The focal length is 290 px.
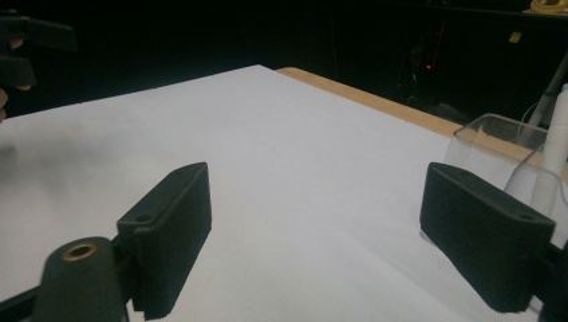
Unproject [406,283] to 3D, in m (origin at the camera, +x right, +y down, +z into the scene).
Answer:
(0.092, 0.092, 0.217)

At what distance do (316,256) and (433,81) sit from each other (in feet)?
6.993

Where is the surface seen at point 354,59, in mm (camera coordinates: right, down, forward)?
(382, -547, 1576)

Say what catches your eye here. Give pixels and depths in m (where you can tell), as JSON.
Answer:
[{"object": "box", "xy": [486, 141]}, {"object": "stick", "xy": [556, 153], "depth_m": 0.186}]

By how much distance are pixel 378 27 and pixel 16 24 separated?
148.5cm

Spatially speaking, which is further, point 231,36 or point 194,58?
point 231,36

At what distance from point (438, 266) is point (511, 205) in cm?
18.9

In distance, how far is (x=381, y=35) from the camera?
4.842 feet

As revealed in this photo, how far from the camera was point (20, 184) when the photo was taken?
1.027ft

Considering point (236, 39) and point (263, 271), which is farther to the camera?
point (236, 39)

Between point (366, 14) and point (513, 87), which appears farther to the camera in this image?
point (513, 87)

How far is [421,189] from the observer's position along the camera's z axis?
0.311 metres

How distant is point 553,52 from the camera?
1412 mm

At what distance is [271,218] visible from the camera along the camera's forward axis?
27.4 cm

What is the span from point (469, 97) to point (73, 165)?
6.864 ft

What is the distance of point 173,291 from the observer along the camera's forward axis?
6.9 cm

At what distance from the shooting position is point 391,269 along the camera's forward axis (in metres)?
0.228

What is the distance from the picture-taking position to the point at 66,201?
0.955 feet
